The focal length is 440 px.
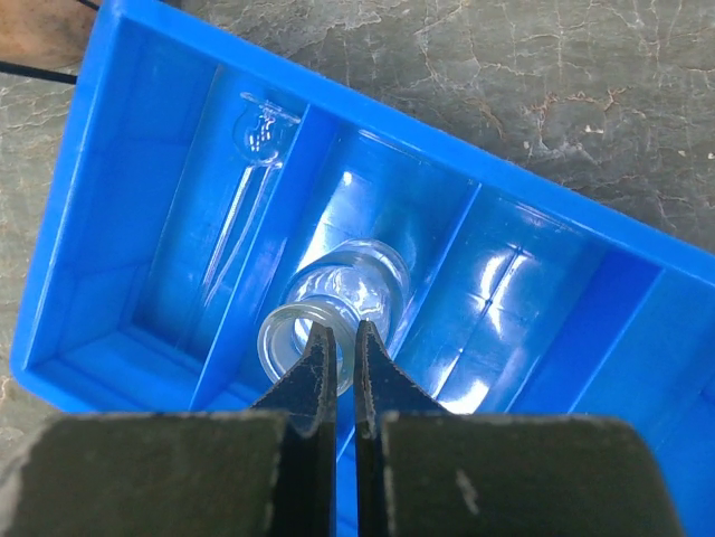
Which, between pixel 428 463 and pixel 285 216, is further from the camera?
pixel 285 216

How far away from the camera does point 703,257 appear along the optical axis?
151 mm

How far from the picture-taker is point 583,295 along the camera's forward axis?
0.776 ft

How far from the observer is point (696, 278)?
0.500 feet

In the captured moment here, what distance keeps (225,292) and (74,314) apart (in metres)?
0.083

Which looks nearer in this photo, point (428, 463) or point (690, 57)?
point (428, 463)

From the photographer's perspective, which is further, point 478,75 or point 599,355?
point 478,75

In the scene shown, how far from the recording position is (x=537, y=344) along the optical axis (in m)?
0.249

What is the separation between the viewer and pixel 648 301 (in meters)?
0.234

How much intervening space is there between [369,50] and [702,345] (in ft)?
0.789

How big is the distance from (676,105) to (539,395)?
0.536 ft

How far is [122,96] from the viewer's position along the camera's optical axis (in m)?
0.195

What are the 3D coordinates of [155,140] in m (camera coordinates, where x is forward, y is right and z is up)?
(0.229, -0.105, 0.068)

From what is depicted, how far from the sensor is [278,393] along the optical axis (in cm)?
8.6

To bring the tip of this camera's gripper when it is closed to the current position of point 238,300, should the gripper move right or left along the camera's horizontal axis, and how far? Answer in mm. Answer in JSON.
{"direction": "left", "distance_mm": 59}

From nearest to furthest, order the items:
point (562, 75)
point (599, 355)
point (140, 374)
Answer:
point (599, 355)
point (562, 75)
point (140, 374)

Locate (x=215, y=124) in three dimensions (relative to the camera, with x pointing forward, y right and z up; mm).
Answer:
(259, -83, 86)

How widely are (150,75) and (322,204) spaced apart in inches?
4.21

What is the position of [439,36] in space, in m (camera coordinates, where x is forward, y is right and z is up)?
(0.233, 0.045, 0.125)

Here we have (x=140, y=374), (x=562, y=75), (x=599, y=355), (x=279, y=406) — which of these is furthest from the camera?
(x=140, y=374)

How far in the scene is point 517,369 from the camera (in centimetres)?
25.4

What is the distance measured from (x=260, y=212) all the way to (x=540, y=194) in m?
0.164

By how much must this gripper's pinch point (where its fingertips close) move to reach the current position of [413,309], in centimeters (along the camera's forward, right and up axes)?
(10.3, 3.6, -0.2)

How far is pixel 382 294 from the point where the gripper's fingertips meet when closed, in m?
0.029

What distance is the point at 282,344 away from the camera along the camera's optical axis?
0.143 m

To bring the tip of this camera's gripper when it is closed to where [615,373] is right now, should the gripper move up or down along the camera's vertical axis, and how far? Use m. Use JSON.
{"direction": "down", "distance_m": 0.038}

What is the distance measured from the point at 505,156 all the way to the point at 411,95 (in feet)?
0.201
